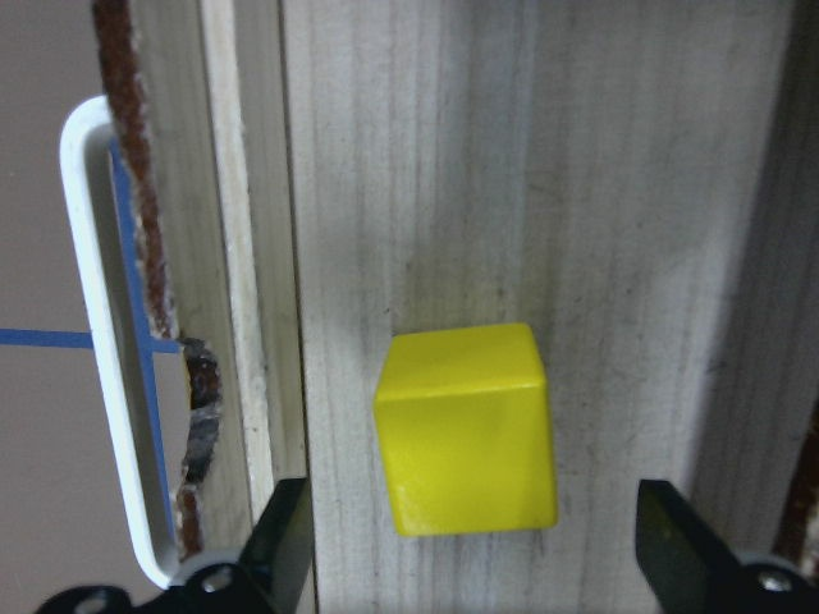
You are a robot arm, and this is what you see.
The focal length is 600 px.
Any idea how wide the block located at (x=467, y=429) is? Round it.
Approx. 5 centimetres.

